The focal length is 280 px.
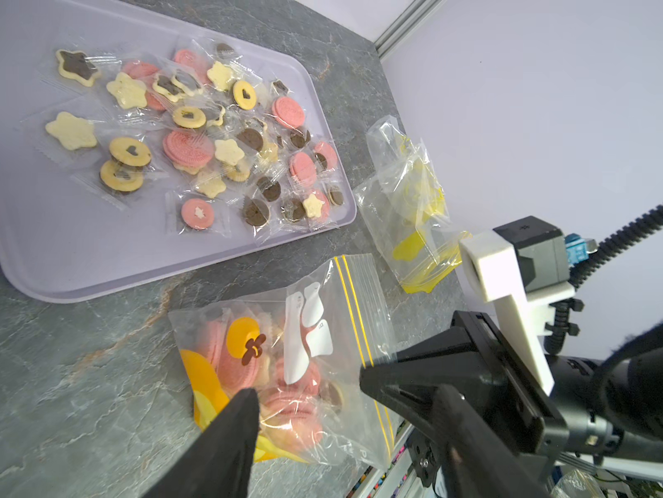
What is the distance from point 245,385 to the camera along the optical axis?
0.183 metres

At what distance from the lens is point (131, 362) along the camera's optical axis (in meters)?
0.236

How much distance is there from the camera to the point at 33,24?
246mm

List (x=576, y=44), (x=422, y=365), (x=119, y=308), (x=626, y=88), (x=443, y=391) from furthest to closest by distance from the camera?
(x=576, y=44) > (x=626, y=88) > (x=119, y=308) > (x=422, y=365) > (x=443, y=391)

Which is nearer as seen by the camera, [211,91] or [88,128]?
[88,128]

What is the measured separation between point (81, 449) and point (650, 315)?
2.724ft

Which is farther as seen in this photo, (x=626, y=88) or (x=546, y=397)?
(x=626, y=88)

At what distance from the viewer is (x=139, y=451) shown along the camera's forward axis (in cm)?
22.5

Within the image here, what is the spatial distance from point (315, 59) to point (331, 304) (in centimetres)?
49.4

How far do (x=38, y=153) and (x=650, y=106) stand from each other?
825 millimetres

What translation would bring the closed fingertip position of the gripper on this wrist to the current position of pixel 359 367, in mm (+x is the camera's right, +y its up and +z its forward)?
(14, -18, 73)

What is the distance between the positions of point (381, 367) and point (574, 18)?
2.318 ft

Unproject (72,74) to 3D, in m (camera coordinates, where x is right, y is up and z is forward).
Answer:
(-0.230, 0.145, 0.255)

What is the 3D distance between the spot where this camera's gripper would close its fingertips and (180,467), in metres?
0.049

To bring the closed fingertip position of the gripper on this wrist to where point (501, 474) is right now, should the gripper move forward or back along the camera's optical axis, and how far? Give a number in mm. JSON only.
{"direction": "back", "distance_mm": 35}

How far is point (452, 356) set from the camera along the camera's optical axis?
0.157m

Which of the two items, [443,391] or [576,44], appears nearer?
[443,391]

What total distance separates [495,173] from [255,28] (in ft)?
1.789

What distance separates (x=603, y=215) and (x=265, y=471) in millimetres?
686

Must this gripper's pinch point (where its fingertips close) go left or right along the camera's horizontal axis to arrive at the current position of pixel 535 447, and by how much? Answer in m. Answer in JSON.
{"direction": "right", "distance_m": 0.086}

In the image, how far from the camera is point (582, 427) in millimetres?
138

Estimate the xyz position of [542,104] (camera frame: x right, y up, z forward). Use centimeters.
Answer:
(42.7, 27.3, 54.7)

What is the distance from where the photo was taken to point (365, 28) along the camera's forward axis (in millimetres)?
662

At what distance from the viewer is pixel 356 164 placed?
1.684 feet

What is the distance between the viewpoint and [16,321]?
201mm

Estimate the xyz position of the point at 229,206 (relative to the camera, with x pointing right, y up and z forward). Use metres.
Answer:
(-0.113, 0.045, 0.317)

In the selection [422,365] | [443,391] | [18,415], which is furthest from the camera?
[18,415]
